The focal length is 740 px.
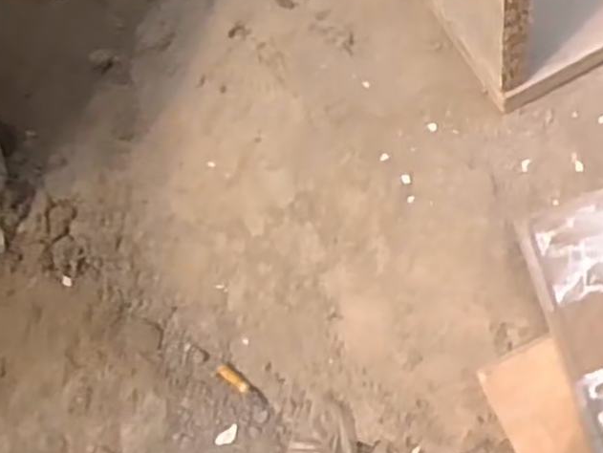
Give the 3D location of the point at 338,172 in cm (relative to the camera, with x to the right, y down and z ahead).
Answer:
(2.6, -3.7, 52.1)

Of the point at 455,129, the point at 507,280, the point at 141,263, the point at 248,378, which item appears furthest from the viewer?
the point at 141,263

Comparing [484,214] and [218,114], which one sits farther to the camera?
[218,114]

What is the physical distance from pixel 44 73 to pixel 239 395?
0.34m

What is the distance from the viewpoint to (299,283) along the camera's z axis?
0.54 metres

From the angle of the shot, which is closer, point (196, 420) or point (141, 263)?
point (196, 420)

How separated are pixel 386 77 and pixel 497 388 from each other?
0.24 metres

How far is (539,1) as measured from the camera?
1.622 ft

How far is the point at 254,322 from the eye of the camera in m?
0.56

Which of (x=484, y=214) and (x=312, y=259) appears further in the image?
(x=312, y=259)

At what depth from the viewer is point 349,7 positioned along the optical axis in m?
0.57

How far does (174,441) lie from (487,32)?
365mm

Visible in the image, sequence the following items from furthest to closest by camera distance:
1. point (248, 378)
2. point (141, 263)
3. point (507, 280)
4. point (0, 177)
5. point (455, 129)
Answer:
1. point (0, 177)
2. point (141, 263)
3. point (248, 378)
4. point (455, 129)
5. point (507, 280)

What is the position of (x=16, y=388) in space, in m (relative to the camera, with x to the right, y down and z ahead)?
(-0.227, 0.131, 0.616)

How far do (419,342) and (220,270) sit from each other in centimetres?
17.8

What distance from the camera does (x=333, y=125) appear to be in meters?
0.53

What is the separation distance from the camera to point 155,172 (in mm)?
629

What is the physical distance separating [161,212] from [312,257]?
148mm

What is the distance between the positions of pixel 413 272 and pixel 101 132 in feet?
1.05

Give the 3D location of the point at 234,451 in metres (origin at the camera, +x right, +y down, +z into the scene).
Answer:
(-0.050, 0.169, 0.554)

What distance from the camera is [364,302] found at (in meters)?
0.51

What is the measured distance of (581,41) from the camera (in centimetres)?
48.4

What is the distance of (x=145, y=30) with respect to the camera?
689 millimetres
